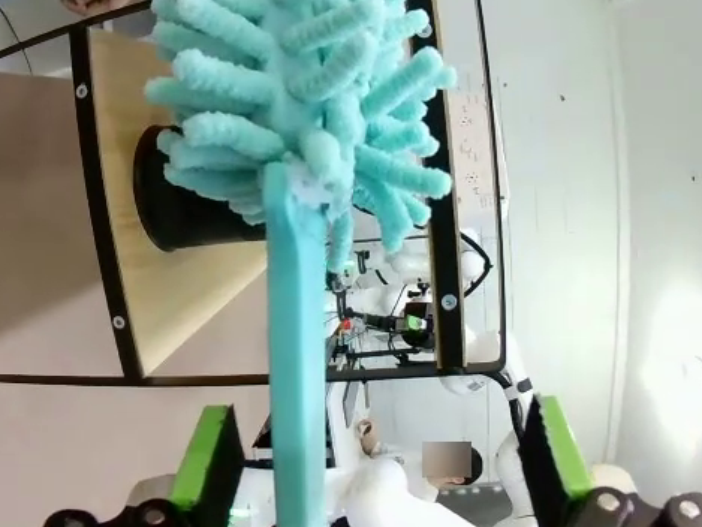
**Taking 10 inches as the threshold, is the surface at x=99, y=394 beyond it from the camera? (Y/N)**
Y

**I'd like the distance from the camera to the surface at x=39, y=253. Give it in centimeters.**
41.9

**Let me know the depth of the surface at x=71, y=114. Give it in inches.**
18.5

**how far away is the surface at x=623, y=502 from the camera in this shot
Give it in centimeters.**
9.0

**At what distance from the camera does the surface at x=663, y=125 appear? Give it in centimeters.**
258.0

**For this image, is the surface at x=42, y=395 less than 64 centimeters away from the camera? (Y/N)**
Y

